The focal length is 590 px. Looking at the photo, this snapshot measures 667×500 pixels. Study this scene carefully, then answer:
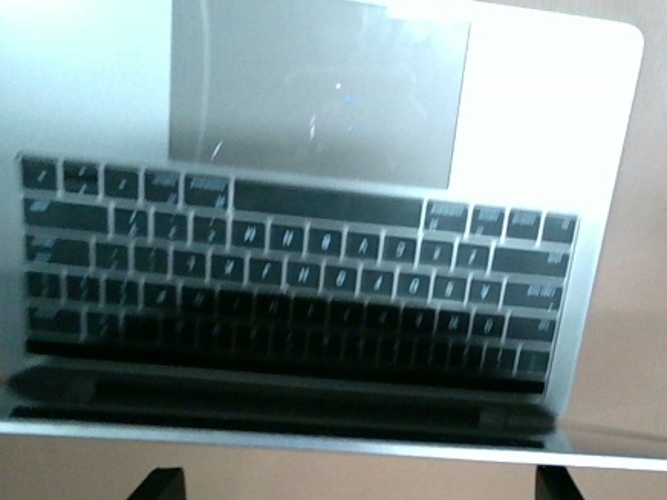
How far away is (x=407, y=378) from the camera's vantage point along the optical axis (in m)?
0.318

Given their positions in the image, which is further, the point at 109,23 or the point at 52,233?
the point at 52,233

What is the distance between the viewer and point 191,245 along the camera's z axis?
303mm

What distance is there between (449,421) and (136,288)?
0.177 meters

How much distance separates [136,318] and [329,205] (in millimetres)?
115

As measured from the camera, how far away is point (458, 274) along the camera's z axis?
30.1 centimetres

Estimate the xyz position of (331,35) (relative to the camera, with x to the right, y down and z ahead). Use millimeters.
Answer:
(-1, -98, 274)

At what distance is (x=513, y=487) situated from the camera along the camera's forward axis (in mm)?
339

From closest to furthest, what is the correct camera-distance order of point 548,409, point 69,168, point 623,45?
1. point 623,45
2. point 69,168
3. point 548,409

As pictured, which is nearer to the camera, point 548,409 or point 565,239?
point 565,239

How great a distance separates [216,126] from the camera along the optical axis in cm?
28.7

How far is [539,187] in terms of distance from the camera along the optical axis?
0.288 m

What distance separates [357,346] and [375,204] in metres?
0.077

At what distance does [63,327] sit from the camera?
31.8 centimetres

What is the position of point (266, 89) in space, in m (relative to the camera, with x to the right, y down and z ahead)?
(-0.030, -0.075, 0.282)

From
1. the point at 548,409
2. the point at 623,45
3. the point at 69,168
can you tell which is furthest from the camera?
the point at 548,409

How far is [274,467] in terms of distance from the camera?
340 mm

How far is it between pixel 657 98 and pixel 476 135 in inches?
3.70

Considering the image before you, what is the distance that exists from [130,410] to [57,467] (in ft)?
0.221

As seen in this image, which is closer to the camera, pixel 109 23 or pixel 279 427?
pixel 109 23

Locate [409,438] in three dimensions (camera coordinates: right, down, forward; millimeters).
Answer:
(40, 99, 310)

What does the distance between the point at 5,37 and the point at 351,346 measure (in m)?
0.215

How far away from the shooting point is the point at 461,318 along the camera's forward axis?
0.307 m
